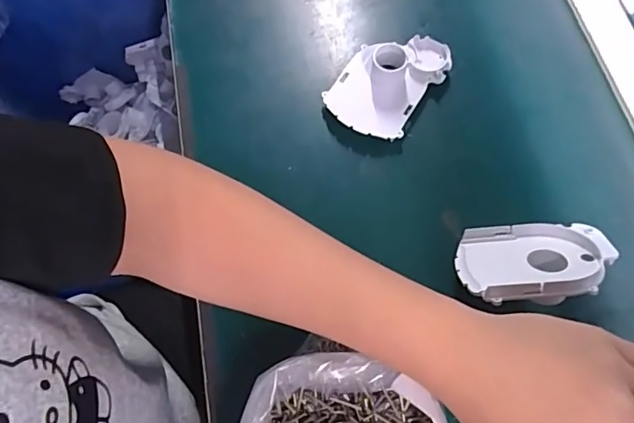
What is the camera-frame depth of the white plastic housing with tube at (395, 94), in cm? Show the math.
Edge pixels: (429, 36), (358, 132)
True size across the line of sight ≈ 9.4 cm
Size in the image = √((429 − 358)² + (132 − 36)²) = 119 px
Focal length ≈ 490 px
Distance = focal length × true size / size in the image = 490 × 9.4 / 119 = 38.7 cm
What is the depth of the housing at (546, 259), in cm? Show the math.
Edge pixels: (455, 255), (619, 255)
True size across the line of sight ≈ 10.7 cm
Size in the image = 619 − 455 = 164 px
Distance = focal length × true size / size in the image = 490 × 10.7 / 164 = 32.0 cm
